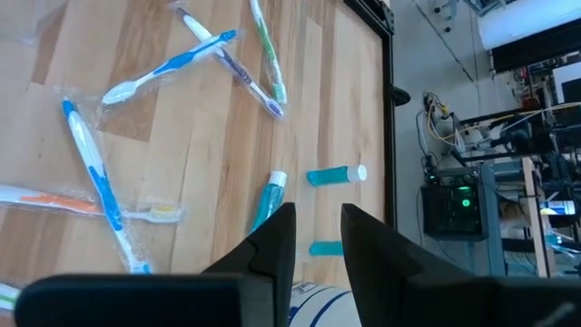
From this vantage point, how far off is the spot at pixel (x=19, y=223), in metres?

0.2m

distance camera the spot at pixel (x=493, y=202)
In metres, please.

2.8m

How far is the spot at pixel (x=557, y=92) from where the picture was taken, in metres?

3.0m

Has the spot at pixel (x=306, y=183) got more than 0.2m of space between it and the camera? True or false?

true

